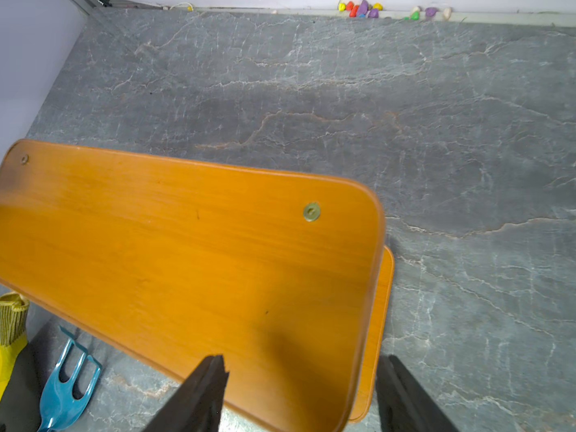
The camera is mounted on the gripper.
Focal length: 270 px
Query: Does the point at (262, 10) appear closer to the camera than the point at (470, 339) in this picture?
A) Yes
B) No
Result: B
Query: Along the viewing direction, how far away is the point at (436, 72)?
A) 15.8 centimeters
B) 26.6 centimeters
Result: B
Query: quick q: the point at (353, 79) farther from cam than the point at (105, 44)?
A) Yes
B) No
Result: B
